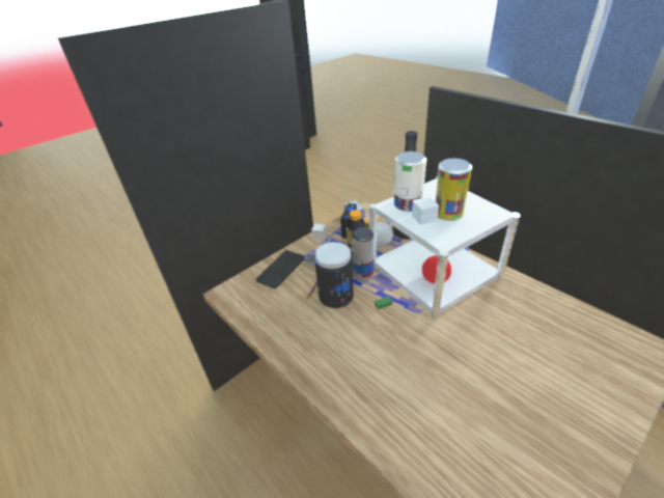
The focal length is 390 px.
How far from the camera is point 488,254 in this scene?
1.45m

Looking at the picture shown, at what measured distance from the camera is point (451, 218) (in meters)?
0.86

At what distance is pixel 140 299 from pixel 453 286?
1827 mm

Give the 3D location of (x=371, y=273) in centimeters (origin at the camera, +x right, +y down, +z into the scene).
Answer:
(10.1, 6.2, 99.7)

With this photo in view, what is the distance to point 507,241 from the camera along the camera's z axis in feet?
2.98

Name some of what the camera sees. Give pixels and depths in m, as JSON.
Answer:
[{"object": "phone", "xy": [280, 269], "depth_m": 1.050}, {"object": "cube", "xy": [424, 211], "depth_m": 0.845}, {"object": "jar", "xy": [334, 275], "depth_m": 0.865}, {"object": "ball", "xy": [383, 233], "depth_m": 1.071}]

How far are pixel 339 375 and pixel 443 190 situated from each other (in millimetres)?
438

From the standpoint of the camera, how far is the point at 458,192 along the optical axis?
0.82m

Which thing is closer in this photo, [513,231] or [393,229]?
[513,231]

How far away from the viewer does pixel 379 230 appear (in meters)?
1.07

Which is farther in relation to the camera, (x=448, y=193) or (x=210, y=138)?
(x=210, y=138)

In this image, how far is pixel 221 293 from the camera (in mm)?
1004

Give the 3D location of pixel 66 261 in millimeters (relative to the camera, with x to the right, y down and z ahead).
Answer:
(-1671, 82, 2480)

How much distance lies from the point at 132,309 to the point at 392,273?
1672 mm

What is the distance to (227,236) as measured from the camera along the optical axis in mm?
1383

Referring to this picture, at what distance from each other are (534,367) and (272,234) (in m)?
1.02

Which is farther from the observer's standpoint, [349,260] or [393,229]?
[393,229]

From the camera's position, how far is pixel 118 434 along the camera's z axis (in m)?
1.56
